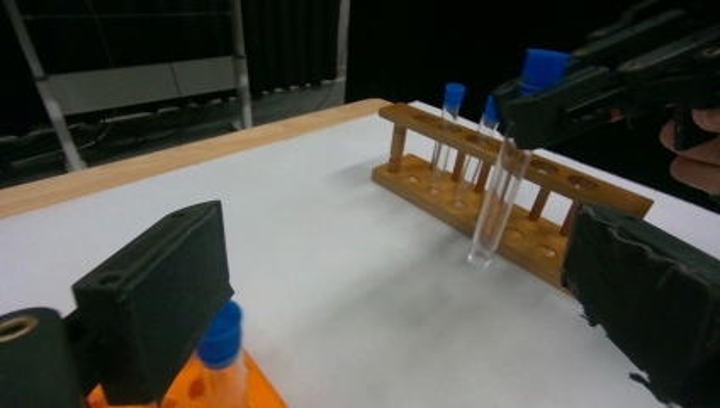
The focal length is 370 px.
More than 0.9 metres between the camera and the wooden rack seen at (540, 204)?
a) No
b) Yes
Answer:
a) No
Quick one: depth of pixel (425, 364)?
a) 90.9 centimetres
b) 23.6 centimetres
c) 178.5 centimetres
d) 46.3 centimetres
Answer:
b) 23.6 centimetres
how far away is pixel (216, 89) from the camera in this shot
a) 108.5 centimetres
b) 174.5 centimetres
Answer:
b) 174.5 centimetres
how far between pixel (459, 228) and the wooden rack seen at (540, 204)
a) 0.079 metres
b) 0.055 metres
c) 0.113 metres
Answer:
a) 0.079 metres
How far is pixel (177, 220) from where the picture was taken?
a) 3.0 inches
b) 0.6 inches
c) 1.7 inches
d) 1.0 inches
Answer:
a) 3.0 inches
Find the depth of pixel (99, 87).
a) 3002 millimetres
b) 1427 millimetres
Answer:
b) 1427 millimetres
